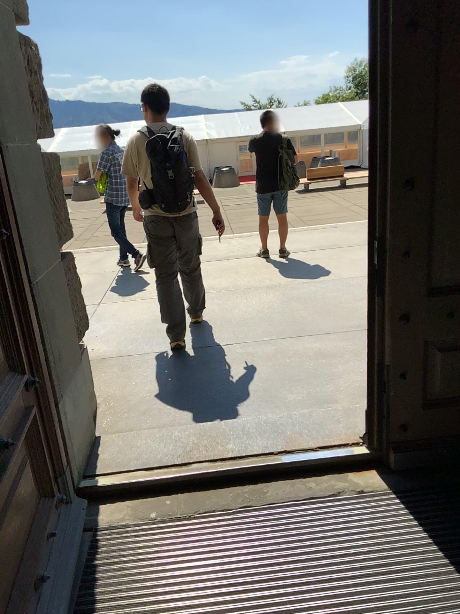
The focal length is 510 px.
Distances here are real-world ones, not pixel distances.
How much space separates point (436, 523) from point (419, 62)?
1674 mm

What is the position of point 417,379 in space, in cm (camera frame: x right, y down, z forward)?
(79, 33, 213)

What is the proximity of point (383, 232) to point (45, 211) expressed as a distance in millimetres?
1405

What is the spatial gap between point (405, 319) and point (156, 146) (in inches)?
77.6

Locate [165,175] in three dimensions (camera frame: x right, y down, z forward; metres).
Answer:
(-0.41, -0.81, 3.31)

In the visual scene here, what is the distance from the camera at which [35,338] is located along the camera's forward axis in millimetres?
1723

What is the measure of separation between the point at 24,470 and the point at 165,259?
2161 millimetres

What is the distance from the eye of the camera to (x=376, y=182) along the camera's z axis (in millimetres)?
1889

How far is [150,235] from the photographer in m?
3.63

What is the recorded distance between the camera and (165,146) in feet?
10.6

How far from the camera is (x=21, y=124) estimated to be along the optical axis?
75.0 inches

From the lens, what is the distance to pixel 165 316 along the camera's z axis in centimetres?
360

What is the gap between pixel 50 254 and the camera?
2162 millimetres

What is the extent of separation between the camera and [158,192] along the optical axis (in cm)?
338

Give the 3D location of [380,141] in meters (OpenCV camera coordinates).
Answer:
(0.55, -0.57, 1.84)

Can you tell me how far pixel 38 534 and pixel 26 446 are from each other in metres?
0.29

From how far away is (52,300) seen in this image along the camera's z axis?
2.13 meters
